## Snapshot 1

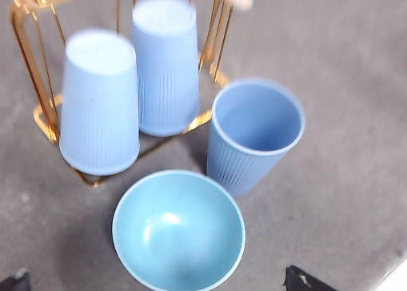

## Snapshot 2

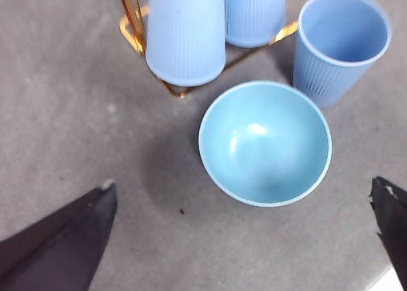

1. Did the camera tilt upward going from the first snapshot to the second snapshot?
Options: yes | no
no
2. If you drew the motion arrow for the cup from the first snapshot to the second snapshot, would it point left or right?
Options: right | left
right
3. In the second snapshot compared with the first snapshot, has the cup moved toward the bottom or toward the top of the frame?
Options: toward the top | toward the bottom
toward the top
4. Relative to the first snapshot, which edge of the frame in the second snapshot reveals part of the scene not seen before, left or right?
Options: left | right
left
